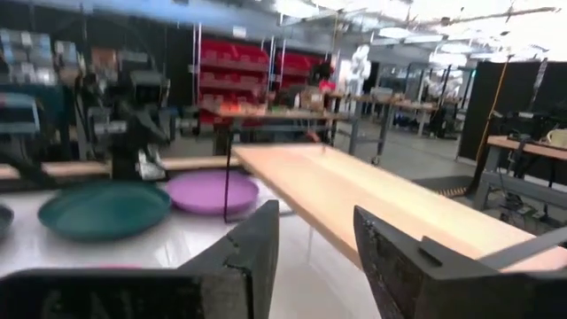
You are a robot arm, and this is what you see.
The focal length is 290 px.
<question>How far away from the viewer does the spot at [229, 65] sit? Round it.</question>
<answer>It's about 358 cm away.</answer>
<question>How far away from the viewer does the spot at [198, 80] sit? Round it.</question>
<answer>It's about 351 cm away.</answer>
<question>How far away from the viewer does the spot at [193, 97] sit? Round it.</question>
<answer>It's about 358 cm away.</answer>
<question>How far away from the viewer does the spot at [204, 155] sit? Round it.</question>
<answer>It's about 342 cm away.</answer>
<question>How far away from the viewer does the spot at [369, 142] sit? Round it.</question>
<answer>It's about 387 cm away.</answer>
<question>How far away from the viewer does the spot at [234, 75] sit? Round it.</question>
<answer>It's about 362 cm away.</answer>
